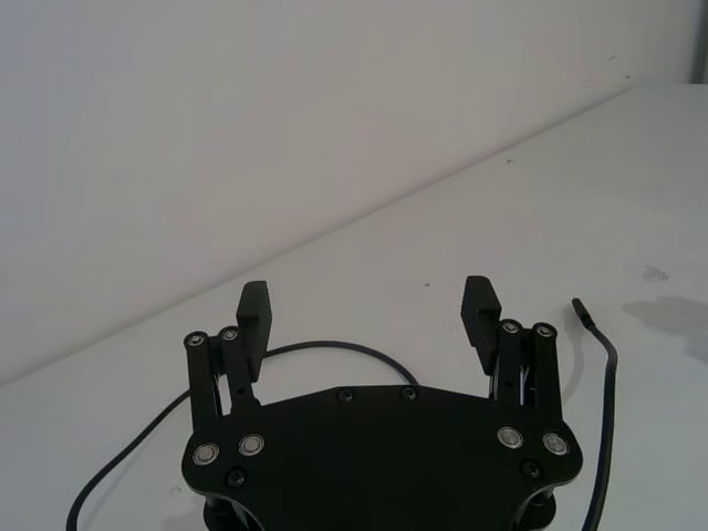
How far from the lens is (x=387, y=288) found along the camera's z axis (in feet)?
1.400

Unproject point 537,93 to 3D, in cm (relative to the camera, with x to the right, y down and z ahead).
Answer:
(28.5, -26.9, 66.9)

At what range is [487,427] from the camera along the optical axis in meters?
0.100

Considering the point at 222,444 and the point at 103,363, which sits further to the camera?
the point at 103,363

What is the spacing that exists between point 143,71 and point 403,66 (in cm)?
29.7

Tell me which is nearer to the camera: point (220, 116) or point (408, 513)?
point (408, 513)

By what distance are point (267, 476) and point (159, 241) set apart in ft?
1.370

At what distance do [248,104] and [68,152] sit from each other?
17.9 cm

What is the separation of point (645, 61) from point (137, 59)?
0.815 metres

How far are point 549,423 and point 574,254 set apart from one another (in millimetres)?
345

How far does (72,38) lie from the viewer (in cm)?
36.3

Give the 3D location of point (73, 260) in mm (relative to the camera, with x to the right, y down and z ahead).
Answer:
(-269, -7, 416)

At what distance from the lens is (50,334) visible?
426 mm

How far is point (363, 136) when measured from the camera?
1.801 ft

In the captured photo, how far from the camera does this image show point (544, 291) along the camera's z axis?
1.227ft

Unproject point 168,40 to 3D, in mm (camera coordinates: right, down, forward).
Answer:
(-173, -213, 404)

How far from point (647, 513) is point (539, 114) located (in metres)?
0.616

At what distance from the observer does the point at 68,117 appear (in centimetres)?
37.8

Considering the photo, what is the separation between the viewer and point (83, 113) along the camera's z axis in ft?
1.260

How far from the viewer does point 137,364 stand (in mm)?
421

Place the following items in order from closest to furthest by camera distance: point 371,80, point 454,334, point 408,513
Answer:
1. point 408,513
2. point 454,334
3. point 371,80

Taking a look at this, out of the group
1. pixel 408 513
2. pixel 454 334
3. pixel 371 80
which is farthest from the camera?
pixel 371 80

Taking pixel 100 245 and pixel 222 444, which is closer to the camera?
pixel 222 444
